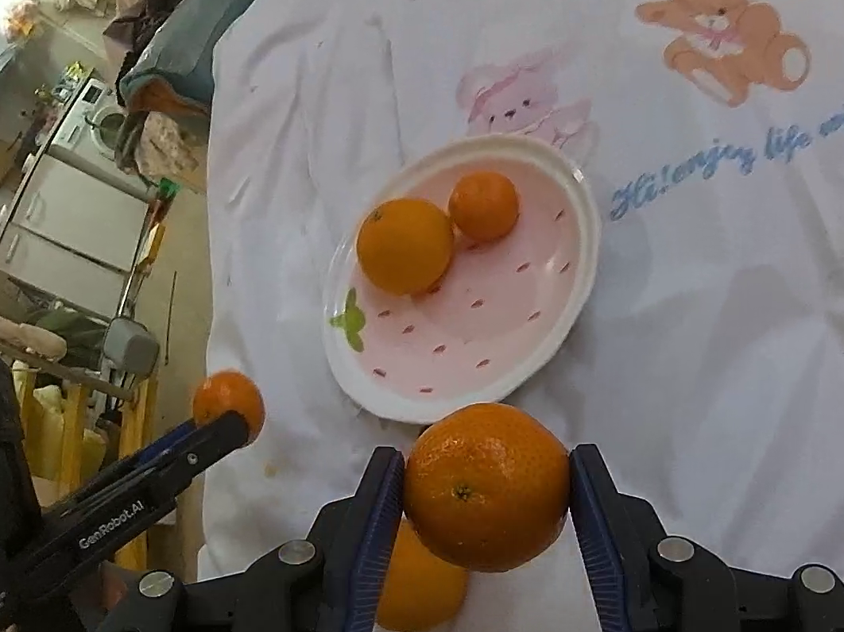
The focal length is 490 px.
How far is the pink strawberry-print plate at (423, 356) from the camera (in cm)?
29.6
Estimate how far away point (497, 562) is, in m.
0.107
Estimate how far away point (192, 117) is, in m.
0.483
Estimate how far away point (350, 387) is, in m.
0.293
